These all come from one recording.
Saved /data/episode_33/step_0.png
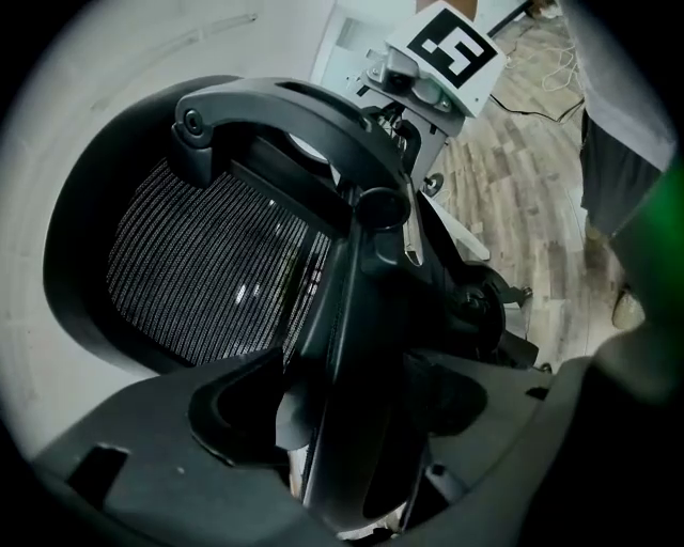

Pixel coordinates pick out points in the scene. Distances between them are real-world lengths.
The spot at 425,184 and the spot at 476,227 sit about 120 centimetres from each other.
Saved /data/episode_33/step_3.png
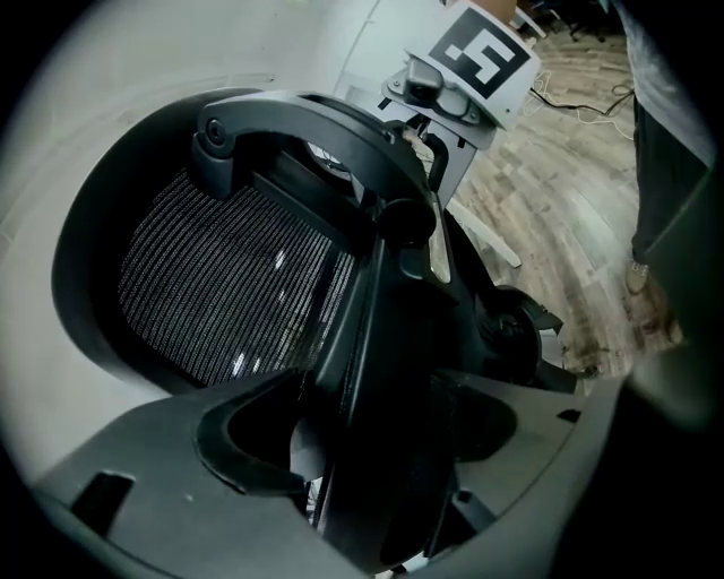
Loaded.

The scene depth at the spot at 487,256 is 146 centimetres.
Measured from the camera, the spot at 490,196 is 159 centimetres away.
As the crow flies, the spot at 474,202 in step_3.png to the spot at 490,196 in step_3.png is 25 centimetres.
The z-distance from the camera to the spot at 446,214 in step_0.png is 88 centimetres.
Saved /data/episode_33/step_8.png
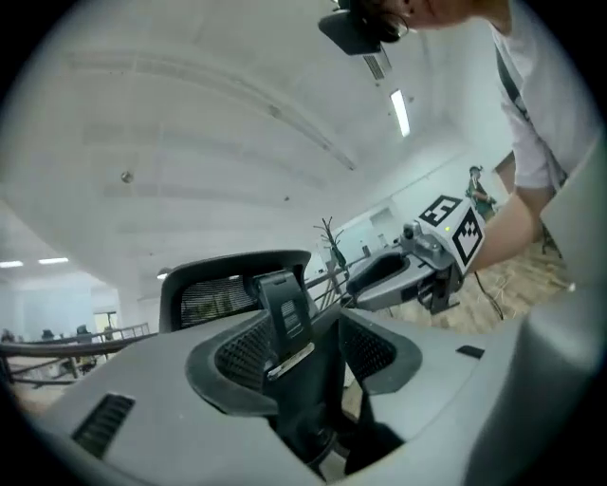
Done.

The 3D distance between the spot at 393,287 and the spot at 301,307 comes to 17 centimetres.
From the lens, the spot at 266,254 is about 25 centimetres away.
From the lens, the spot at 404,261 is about 17 centimetres away.
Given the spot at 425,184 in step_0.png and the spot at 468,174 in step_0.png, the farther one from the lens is the spot at 425,184 in step_0.png.
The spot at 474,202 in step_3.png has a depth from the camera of 183 centimetres.
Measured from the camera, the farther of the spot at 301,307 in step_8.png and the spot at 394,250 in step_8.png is the spot at 301,307 in step_8.png.
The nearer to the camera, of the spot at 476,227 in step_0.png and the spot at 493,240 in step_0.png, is the spot at 493,240 in step_0.png.
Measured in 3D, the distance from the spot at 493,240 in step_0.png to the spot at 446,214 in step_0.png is 68 centimetres.
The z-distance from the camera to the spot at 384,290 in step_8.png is 15 centimetres.
